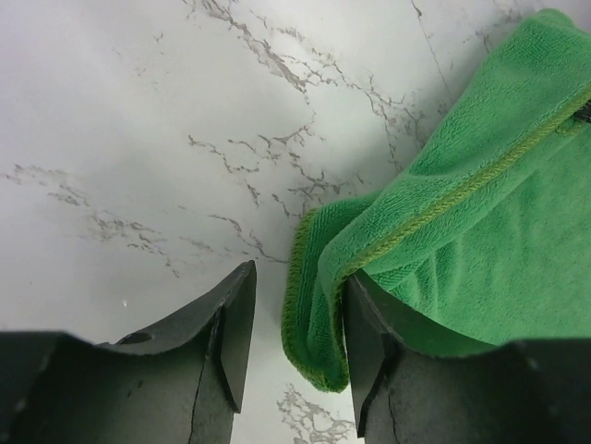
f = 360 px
Question: Is the green towel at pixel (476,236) on the left or right of the gripper as seen in the photo?
Answer: Right.

Question: Would the green towel remain out ahead of the end effector after it moves 2 inches forward?
Answer: No.

